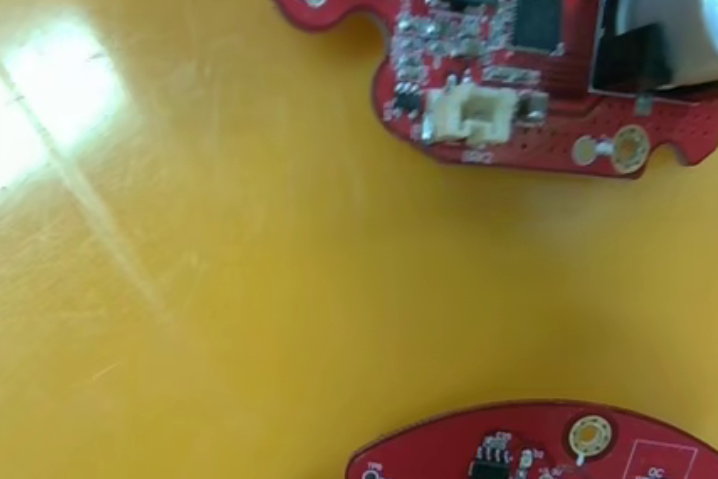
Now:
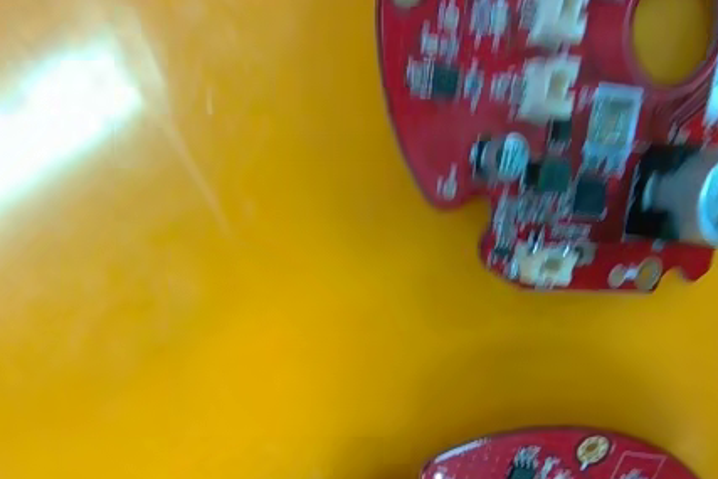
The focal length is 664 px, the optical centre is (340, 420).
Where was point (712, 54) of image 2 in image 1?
out of view
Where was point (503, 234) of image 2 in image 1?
[407, 73]
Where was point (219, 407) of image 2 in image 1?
[25, 359]
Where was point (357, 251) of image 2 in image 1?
[206, 123]
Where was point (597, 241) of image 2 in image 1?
[552, 93]
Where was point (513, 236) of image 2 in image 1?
[423, 77]
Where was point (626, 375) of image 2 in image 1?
[608, 311]
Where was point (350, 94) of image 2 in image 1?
out of view
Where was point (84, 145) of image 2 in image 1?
out of view
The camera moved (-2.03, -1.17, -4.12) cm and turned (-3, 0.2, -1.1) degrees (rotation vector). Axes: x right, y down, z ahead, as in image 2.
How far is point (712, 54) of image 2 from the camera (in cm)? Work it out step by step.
Match in image 1: out of view, so can't triangulate
Depth by eye: about 11.6 cm
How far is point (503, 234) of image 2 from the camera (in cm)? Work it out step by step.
Match in image 1: (407, 73)
Lens distortion: small
Without the rotation = (407, 73) rotated by (3, -0.2, 1.1) degrees = (414, 29)
Parallax in y = 29 - 234 = -205 px
Pixels from centre = 29 - 420 = -391 px
Depth = (focal length * move down - pixels from centre * move ahead) / parallax = (664 * (-1.17) - (-391) * (-4.12)) / (-205) = (-776.88 - 1610.92) / (-205) = -2387.8 / (-205) = 11.6 cm
